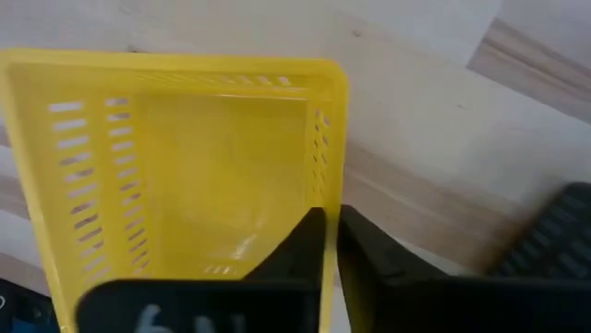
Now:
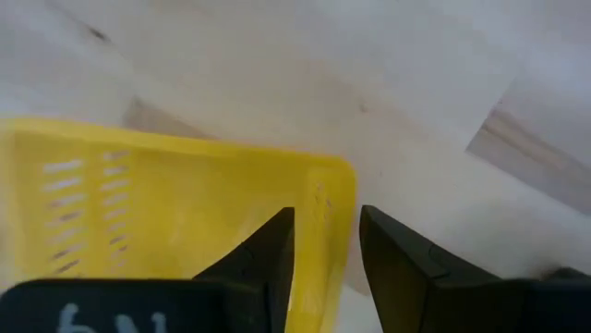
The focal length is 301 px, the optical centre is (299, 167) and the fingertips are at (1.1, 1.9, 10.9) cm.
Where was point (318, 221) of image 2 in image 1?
[318, 150]
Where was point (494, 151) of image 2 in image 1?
[495, 66]
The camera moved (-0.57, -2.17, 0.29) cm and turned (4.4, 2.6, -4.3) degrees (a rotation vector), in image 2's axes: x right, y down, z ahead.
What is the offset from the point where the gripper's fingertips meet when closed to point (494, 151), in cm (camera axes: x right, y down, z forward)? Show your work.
Match in image 1: (495, 66)
Lens distortion: small
With the camera's turn undone = (495, 66) rotated by (-4.4, -2.6, 4.3) degrees = (478, 107)
Parallax in y = 107 - 151 = -44 px
Pixels from centre = 107 - 167 = -60 px
Depth = (focal length · move down - pixels from centre · move ahead) / parallax = (301 · (-2.17) - (-60) · 0.29) / (-44) = (-653.17 - (-17.4)) / (-44) = -635.77 / (-44) = 14.4 cm
Right of the camera = (x - centre x) · depth / focal length = (494 - 299) · 14.4 / 301 = 9.3 cm
Down from the camera = (y - centre y) · depth / focal length = (151 - 167) · 14.4 / 301 = -0.8 cm
From the fingertips = (right, down, depth) - fingertips = (9.3, -0.8, 14.4) - (1.1, 1.9, 10.9) = (8.2, -2.7, 3.5) cm
Between the fingers? no
